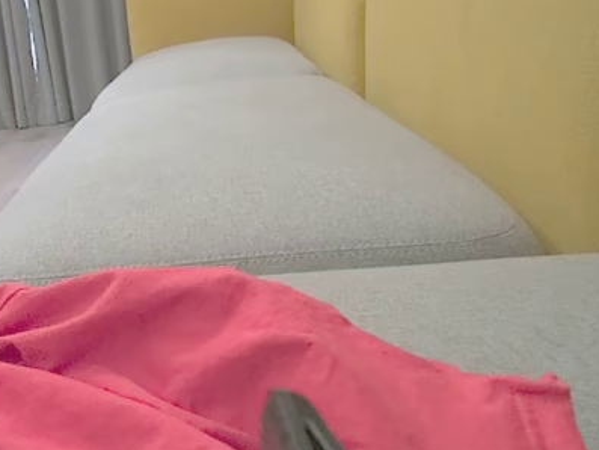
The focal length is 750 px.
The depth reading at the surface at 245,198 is 0.748 meters.
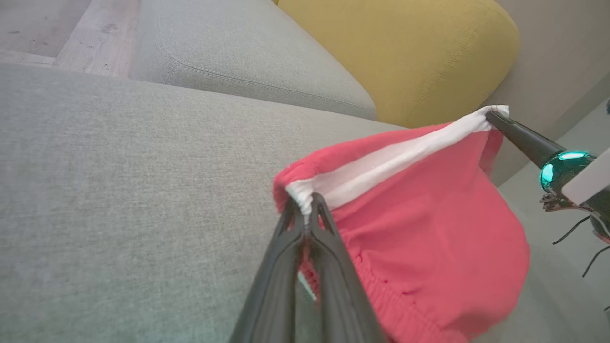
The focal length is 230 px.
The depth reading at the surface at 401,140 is 0.168 meters.
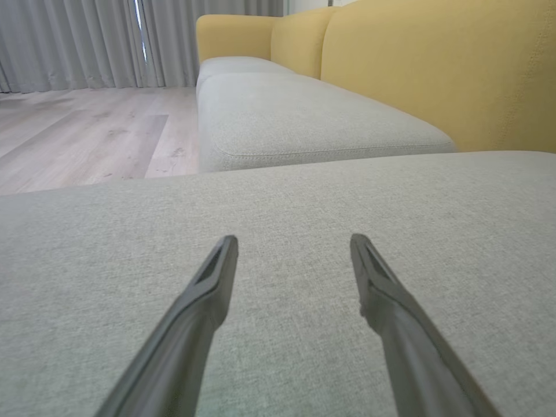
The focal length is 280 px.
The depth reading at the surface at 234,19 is 2.414 meters.
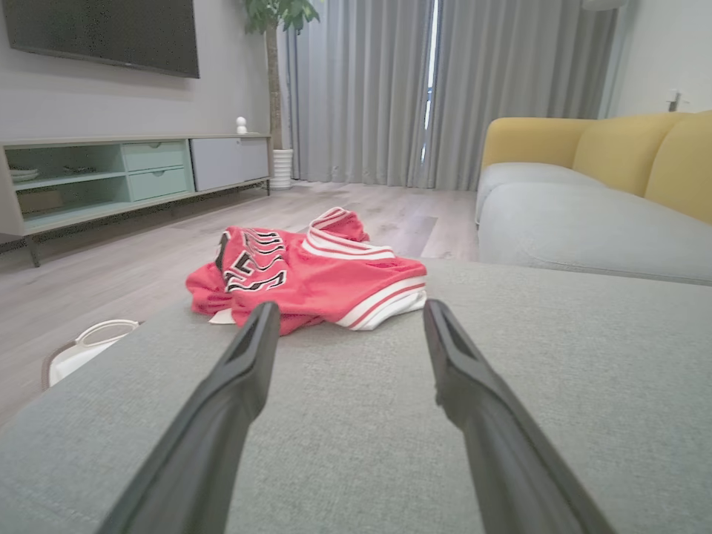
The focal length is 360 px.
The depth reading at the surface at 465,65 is 3.459 meters.
